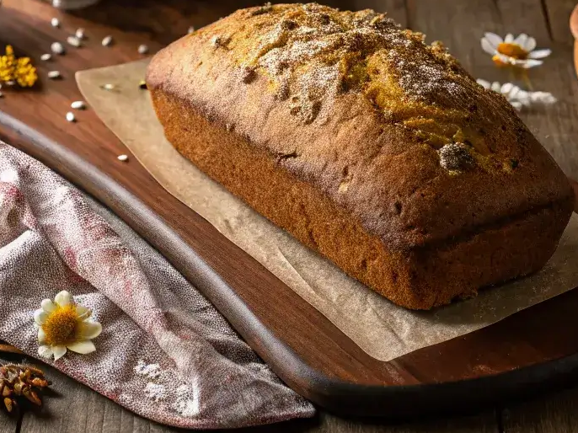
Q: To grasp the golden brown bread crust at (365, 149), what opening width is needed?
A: 10.2 cm
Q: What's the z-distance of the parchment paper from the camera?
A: 85.0 cm
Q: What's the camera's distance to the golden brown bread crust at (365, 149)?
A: 83.2 cm
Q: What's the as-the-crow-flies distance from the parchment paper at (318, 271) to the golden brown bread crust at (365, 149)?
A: 6.0 cm
